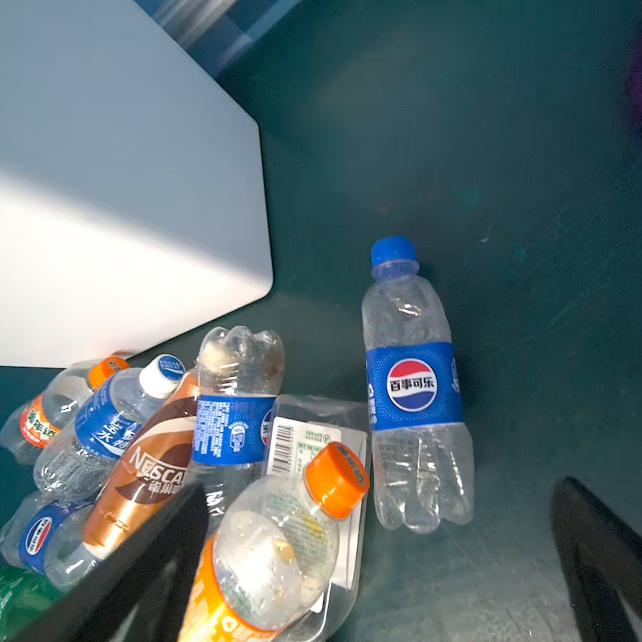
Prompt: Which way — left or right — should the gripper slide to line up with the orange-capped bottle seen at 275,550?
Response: Left

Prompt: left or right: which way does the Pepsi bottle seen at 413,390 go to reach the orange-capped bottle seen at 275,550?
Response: Left

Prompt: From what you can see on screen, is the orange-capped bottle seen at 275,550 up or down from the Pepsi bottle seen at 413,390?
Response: Down

